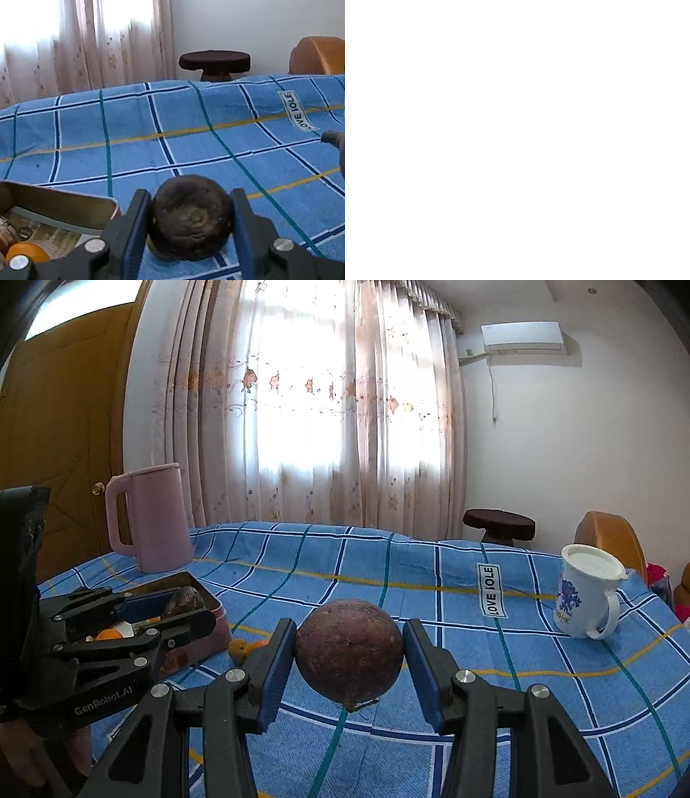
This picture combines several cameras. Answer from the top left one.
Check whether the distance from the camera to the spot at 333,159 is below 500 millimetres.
Yes

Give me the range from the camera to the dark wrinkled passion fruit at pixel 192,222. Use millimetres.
101 millimetres

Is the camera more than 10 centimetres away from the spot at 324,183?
Yes

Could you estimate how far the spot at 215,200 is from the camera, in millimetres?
105 millimetres

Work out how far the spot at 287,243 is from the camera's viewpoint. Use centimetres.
7.5 centimetres

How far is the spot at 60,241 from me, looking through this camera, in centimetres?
20.9 centimetres

